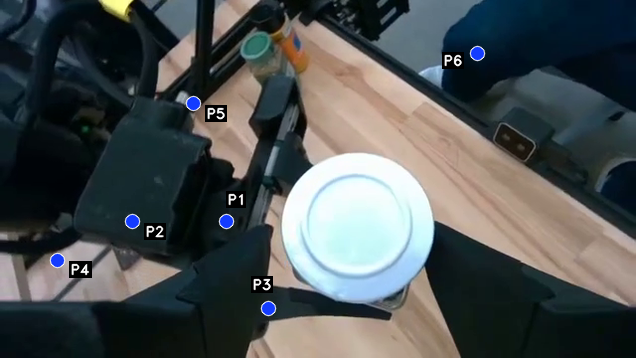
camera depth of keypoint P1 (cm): 16
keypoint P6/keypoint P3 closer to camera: keypoint P3
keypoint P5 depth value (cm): 56
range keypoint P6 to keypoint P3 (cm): 72
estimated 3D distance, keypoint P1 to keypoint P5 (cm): 47
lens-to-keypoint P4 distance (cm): 55
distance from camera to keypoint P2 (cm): 11
